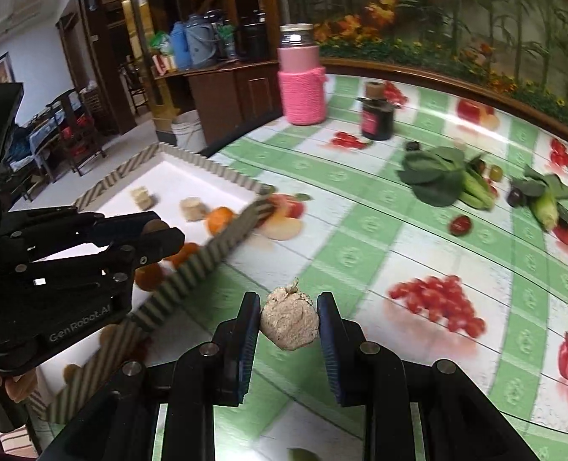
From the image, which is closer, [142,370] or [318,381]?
[142,370]

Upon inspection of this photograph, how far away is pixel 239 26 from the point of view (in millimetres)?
1078

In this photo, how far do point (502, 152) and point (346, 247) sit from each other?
0.377m

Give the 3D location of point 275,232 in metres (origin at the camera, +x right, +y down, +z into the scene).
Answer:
(-0.009, 0.002, 0.261)

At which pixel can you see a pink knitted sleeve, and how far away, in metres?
[302,83], 0.376 metres

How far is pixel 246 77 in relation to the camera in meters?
1.229

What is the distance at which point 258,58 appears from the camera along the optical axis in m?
1.176

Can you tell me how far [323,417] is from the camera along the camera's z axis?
5.42 inches

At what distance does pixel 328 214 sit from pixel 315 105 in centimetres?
24.1

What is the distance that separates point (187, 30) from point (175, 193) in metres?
1.429

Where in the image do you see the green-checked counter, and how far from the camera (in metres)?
(364, 254), 0.229 metres

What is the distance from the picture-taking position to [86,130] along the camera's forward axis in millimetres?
2204

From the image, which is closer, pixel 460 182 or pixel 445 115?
pixel 460 182

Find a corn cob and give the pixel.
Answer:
[545,206]

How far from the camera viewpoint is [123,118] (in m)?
2.917

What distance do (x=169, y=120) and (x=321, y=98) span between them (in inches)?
76.67

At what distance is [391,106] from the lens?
1.158 feet

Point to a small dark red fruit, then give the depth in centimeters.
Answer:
[460,224], 22.0 centimeters

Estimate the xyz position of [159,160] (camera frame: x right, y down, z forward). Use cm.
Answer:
(-19.4, -11.0, 36.1)

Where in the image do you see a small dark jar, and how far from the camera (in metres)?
(377,120), 0.354 metres

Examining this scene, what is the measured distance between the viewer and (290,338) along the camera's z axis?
10.4cm

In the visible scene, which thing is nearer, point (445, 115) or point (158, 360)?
point (158, 360)
